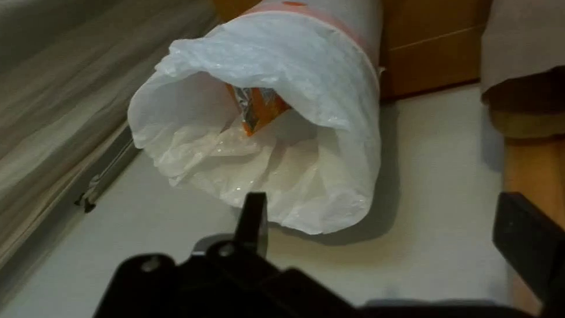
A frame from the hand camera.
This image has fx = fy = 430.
| estimated depth of the white plastic liner near x=299, y=54 (inches) | 15.1 |
| the snack packet near x=264, y=108 depth (from camera) (inches) | 19.6 |
| camera proximity the spot at x=475, y=44 vs the spot at x=126, y=50 | spot at x=475, y=44 |
| the spot at x=385, y=87 distance from lens (inches) | 27.2 |
| the spot at x=478, y=70 distance from viewpoint (inches) | 24.3 |
| depth at the spot at x=371, y=18 (inches) | 20.8 |
| camera depth of the spot at x=329, y=240 (inches) | 21.2 |
